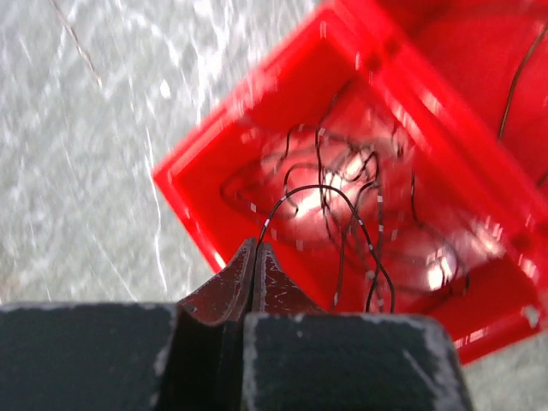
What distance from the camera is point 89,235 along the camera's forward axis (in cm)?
30.0

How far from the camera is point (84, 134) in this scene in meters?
0.29

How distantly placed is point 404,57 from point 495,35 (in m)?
0.09

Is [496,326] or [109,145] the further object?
[109,145]

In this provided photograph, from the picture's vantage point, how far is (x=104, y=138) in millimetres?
285

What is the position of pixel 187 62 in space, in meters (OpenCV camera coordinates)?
(-0.065, -0.110, 0.251)

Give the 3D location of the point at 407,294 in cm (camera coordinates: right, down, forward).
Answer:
(8.4, 5.4, 20.9)

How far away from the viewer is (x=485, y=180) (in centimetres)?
12.4

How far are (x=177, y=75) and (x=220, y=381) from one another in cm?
24.4

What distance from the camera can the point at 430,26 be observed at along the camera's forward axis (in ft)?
0.62

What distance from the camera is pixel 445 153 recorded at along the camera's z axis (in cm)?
12.8

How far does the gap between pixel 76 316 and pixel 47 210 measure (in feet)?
1.13

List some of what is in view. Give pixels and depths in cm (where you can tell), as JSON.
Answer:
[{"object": "tray", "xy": [257, 98], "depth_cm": 15.3}, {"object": "black cable", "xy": [326, 187]}]

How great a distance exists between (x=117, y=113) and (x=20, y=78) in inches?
4.87

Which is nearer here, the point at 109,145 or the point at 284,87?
the point at 284,87

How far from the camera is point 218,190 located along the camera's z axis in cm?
19.9

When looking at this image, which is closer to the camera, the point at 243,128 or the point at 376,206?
the point at 243,128

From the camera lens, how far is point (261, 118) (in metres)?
0.17
